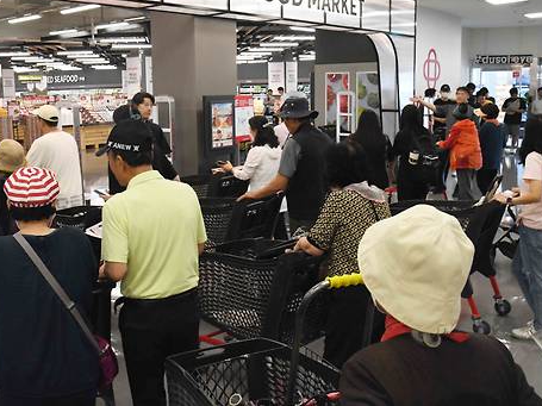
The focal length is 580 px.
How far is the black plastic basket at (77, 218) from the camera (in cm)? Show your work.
Endpoints: (54, 219), (101, 219)
Real span: about 32.8 cm
Span in pixels = 101 - 54 = 47 px
Distance = focal length * real span / span in pixels = 580 * 32.8 / 47 = 404.8 cm
